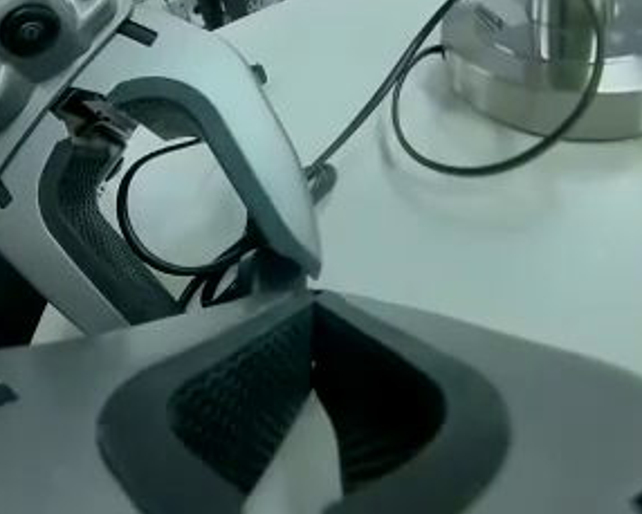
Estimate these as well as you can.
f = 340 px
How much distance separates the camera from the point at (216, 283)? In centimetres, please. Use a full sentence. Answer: Seen from the camera, the point at (216, 283) lies at a depth of 15.6 cm.
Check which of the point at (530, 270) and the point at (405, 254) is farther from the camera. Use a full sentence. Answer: As for the point at (530, 270) and the point at (405, 254), the farther away is the point at (405, 254).
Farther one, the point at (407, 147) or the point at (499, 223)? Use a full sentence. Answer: Of the point at (407, 147) and the point at (499, 223), the camera is farther from the point at (407, 147).
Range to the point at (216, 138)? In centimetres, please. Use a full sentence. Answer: The depth of the point at (216, 138) is 9.8 cm.
